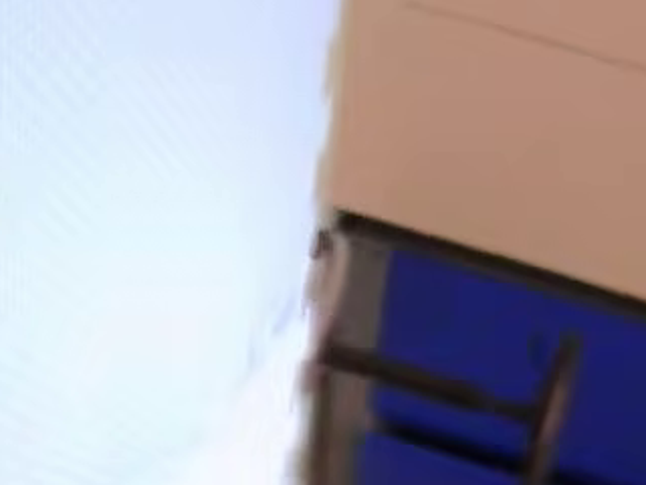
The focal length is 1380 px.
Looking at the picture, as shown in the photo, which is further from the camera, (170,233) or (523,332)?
(523,332)

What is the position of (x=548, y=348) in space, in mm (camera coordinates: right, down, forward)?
(431, 194, 2544)

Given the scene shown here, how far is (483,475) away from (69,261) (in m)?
2.421

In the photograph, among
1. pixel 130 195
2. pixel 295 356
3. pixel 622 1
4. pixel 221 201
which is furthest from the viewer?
pixel 622 1

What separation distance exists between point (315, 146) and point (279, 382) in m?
0.114

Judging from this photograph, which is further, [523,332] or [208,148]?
[523,332]

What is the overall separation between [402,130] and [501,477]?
75.3 centimetres

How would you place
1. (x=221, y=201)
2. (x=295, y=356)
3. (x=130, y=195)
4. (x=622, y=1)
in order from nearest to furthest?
(x=130, y=195), (x=221, y=201), (x=295, y=356), (x=622, y=1)

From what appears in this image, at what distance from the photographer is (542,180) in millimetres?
2437

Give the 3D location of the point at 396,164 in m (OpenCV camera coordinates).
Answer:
(0.138, -0.144, 2.511)

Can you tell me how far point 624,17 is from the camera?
2287mm

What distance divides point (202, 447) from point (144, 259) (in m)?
0.129

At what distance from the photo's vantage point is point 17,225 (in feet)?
1.176

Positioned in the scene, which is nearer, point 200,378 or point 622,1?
point 200,378

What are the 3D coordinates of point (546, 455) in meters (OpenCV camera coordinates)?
(0.367, 0.336, 2.153)

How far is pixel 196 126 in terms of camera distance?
46.8 centimetres

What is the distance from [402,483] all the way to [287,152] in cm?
232.0

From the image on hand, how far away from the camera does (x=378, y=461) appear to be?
281.7 centimetres

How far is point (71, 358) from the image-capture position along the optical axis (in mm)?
410

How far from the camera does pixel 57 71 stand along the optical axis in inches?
14.17

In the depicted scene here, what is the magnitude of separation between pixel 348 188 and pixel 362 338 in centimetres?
30.1

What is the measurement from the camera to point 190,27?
44.5 centimetres

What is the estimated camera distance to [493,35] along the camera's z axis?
2367mm
